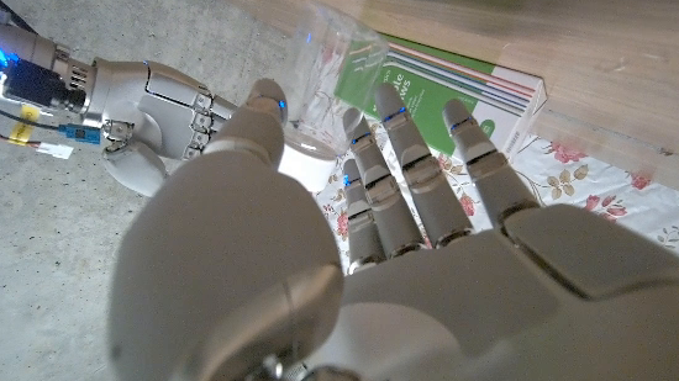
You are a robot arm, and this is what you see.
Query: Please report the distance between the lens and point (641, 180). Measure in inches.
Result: 16 inches
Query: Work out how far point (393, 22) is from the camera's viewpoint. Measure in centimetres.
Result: 24 centimetres
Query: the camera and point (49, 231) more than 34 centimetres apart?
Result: yes
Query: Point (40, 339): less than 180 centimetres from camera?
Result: yes
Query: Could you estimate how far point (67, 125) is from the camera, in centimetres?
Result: 25 centimetres
